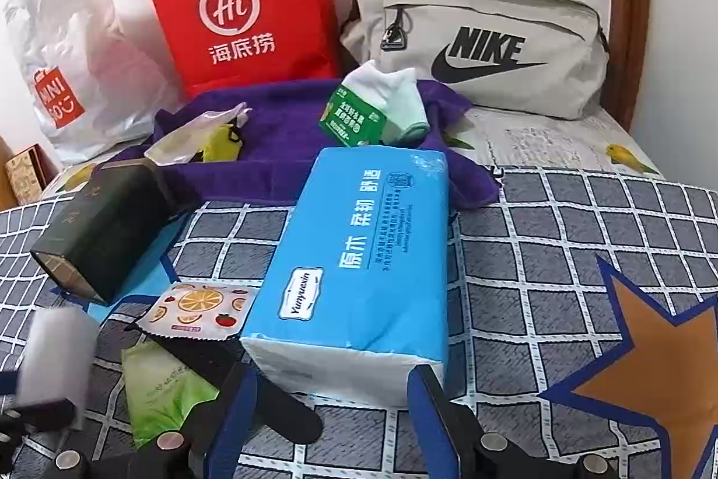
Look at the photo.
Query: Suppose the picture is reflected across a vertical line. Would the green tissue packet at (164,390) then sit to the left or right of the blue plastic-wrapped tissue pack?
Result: Right
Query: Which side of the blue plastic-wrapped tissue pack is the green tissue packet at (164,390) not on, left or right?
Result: Right
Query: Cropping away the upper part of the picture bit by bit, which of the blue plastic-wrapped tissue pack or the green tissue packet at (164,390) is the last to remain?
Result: The green tissue packet
